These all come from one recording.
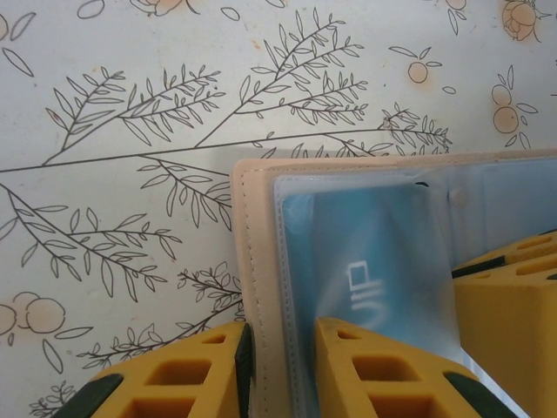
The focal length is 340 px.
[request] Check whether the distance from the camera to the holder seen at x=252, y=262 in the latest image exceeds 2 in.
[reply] Yes
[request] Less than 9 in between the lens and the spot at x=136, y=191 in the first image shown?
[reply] Yes
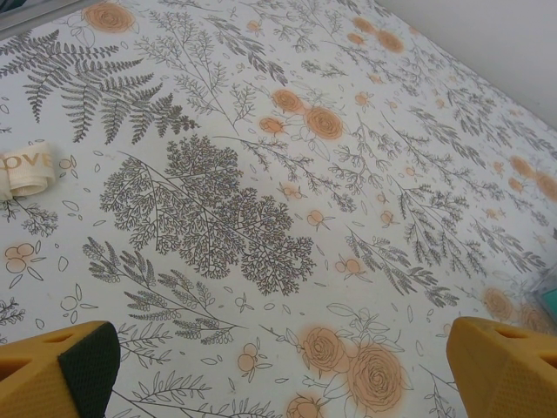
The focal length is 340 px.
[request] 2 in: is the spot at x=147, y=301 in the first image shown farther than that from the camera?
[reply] Yes
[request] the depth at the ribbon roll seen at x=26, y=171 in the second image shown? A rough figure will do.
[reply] 8 in from the camera.
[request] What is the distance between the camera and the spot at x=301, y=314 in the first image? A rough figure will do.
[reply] Looks like 4 in.
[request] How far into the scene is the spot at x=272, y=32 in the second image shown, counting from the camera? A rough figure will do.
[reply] Looks like 15 in.
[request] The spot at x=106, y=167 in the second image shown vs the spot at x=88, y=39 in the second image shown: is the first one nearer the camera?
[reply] Yes
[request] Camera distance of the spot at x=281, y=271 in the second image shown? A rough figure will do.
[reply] Estimated at 10 in.
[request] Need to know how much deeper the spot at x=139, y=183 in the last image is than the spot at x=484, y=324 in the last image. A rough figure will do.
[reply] 6 in behind.
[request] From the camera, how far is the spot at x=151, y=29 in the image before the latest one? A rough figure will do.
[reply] That's 4 in.
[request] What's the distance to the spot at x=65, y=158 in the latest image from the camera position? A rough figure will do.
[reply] I'd say 9 in.
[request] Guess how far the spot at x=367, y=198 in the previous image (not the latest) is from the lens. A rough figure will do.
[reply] That's 4 in.
